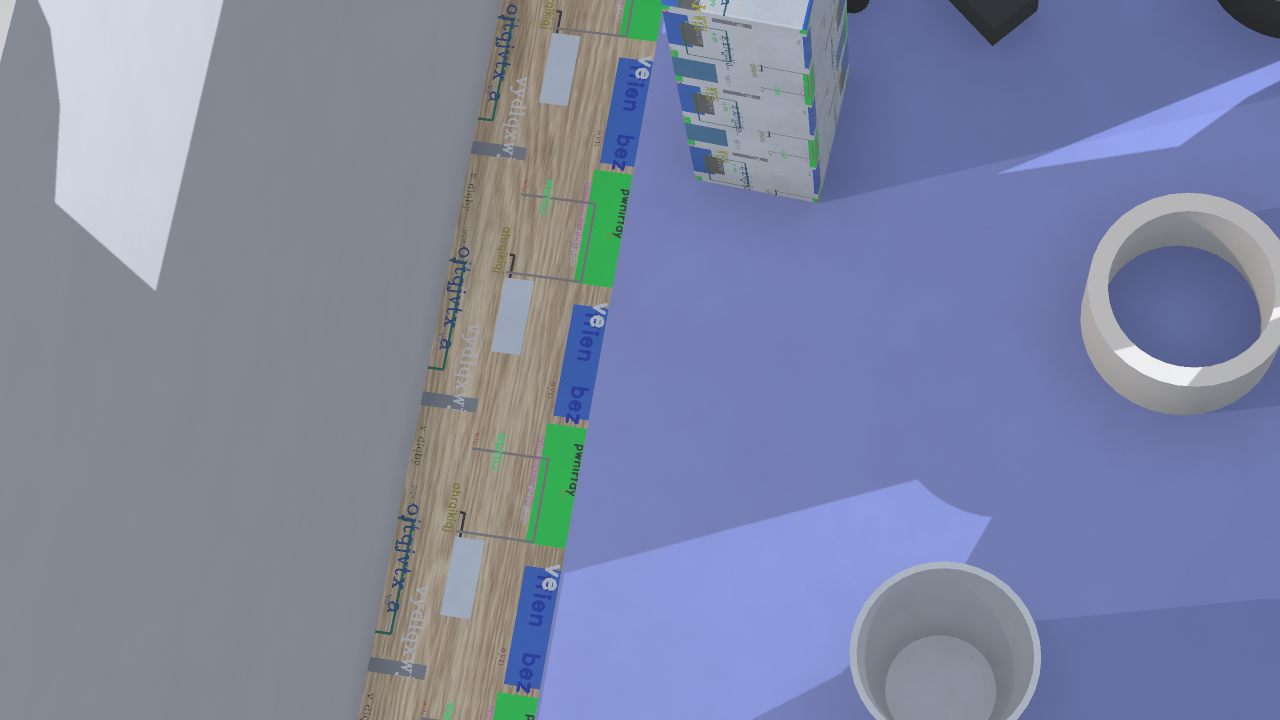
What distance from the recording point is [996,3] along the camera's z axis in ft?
4.089

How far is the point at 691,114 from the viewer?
3.849 feet

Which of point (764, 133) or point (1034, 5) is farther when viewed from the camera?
point (1034, 5)

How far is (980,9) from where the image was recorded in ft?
4.089

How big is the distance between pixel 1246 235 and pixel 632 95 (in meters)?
1.067

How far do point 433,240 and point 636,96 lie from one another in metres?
0.233

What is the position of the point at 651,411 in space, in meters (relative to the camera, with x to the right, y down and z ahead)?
(0.006, 0.025, 1.224)

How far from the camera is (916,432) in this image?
1.209 m

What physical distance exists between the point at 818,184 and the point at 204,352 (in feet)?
1.519

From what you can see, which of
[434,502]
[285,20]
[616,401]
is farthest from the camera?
[434,502]

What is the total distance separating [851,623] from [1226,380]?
0.205 meters

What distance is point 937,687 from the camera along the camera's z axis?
1.168 m

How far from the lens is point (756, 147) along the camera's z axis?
1.194 m

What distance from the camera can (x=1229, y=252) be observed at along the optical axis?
120.8 centimetres

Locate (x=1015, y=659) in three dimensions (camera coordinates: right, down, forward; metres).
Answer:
(0.166, 0.132, 1.118)

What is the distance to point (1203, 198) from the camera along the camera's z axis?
1179 millimetres

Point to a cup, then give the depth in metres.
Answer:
[945,647], 1.173 metres

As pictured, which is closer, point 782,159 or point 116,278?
point 782,159
